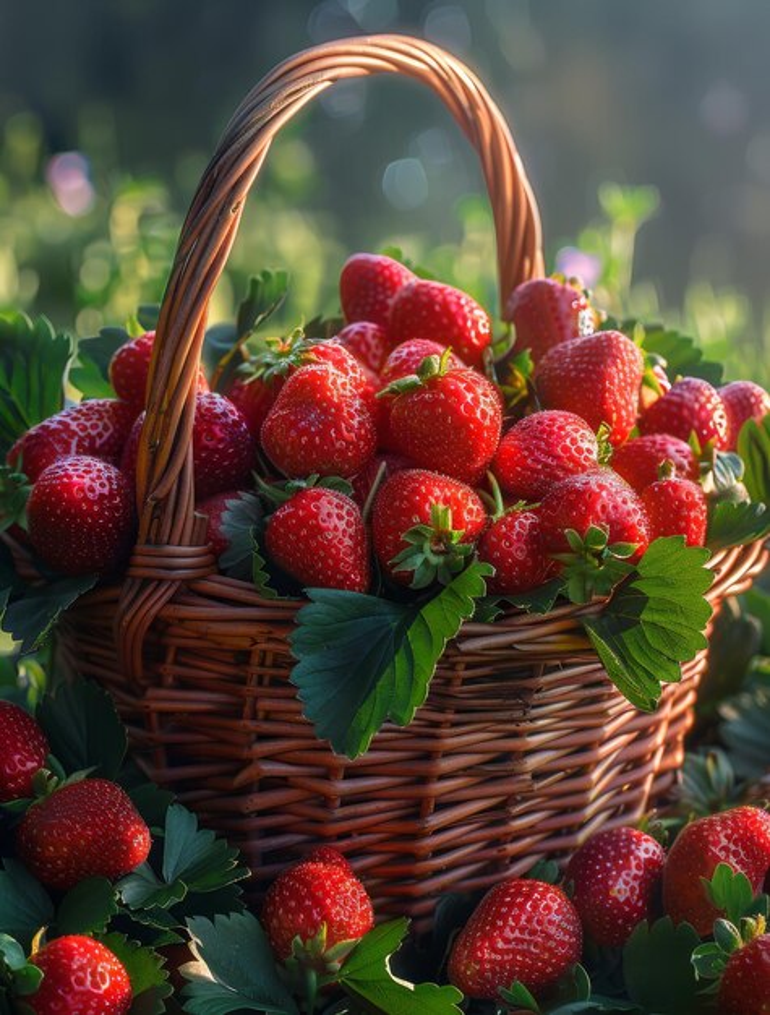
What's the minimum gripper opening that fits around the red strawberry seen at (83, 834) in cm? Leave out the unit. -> 3.0
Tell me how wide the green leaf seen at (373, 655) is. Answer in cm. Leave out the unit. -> 4.8
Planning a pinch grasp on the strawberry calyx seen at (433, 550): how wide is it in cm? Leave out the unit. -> 2.8
